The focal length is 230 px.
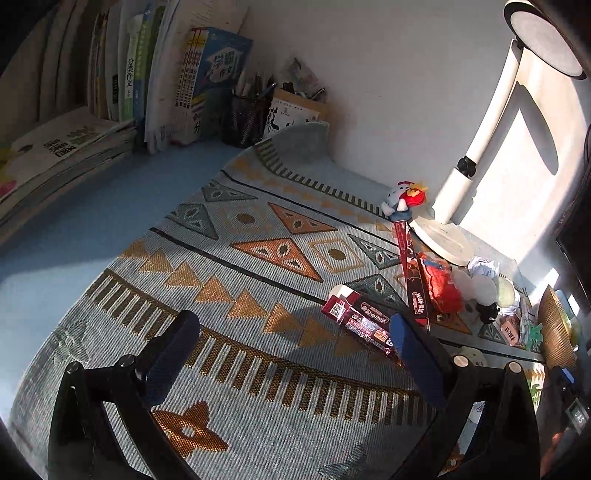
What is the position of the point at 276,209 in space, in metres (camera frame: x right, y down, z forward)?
(-0.019, -0.043, 0.260)

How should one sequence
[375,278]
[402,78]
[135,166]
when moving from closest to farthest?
[375,278] → [135,166] → [402,78]

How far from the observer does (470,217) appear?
1.309 feet

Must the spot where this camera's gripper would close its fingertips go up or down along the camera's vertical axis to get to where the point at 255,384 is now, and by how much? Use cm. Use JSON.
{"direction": "down", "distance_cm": 4.8}

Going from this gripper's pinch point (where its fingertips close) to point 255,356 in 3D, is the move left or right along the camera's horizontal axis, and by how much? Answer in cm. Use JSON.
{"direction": "left", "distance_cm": 2.4}

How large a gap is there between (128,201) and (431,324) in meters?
0.35

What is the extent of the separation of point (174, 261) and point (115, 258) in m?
0.06

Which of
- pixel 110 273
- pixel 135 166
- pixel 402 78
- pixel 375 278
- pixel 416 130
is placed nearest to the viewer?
pixel 110 273

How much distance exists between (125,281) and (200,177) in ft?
0.57

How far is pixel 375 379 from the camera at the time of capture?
139 mm

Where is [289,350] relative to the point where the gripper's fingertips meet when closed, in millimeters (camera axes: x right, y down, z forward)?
(-2, 35, 12)

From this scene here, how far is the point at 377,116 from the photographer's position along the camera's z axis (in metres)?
0.35

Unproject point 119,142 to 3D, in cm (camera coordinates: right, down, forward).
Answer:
(-25.2, -15.2, 23.3)

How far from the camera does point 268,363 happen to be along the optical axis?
0.13m

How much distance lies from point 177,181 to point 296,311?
8.35 inches

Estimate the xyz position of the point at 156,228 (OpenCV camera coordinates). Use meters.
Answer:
(-0.127, -0.018, 0.184)

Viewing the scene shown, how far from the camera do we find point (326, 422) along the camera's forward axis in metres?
0.11

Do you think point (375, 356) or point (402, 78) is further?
point (402, 78)

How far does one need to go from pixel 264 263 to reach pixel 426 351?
14.8 cm

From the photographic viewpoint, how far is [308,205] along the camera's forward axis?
28.6cm

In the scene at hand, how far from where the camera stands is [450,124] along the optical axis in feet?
1.01

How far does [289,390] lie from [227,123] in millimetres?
419

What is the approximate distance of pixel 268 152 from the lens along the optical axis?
1.017 ft

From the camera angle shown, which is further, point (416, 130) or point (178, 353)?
point (416, 130)

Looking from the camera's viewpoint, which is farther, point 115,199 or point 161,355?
point 115,199

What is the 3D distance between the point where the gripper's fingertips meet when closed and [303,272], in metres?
0.07

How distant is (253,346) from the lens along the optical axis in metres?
0.14
